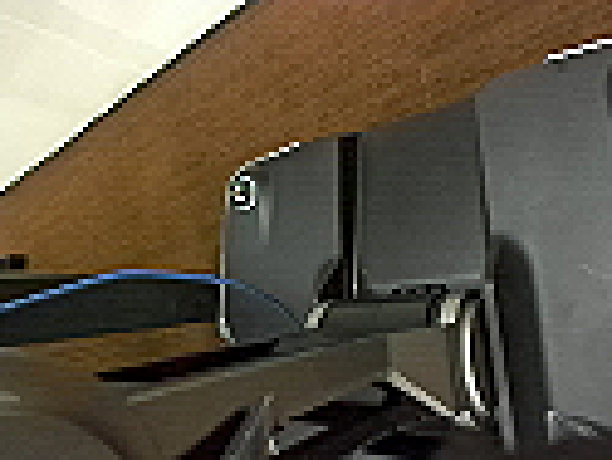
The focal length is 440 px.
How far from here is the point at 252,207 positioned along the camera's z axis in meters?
0.694

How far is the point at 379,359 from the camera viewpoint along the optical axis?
1.007 ft

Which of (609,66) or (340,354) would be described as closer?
(340,354)

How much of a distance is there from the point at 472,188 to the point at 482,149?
5.4cm

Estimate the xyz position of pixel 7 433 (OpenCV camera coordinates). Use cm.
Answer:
(-6.9, 4.8, 10.9)

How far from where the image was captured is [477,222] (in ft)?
1.603

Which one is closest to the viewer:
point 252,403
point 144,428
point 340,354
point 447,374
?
point 144,428

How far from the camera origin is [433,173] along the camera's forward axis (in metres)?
0.550

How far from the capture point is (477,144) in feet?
1.691

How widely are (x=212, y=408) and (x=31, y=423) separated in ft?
0.297

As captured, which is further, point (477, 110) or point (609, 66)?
point (477, 110)

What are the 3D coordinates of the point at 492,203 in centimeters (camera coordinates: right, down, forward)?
(19.5, -2.8, 44.9)

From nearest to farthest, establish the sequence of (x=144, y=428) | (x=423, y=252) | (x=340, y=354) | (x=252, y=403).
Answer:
(x=144, y=428) → (x=252, y=403) → (x=340, y=354) → (x=423, y=252)

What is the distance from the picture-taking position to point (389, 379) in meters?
0.315

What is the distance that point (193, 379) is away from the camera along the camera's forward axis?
19.5 centimetres

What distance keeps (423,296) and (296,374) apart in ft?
0.688

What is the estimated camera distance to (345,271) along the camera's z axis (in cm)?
57.3

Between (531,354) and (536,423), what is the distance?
0.198 feet

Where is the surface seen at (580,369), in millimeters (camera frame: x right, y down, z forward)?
(246, 126, 378)

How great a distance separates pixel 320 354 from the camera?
0.868 feet

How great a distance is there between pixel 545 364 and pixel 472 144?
264 mm

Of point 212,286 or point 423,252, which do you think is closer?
point 423,252

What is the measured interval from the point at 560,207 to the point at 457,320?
0.156m
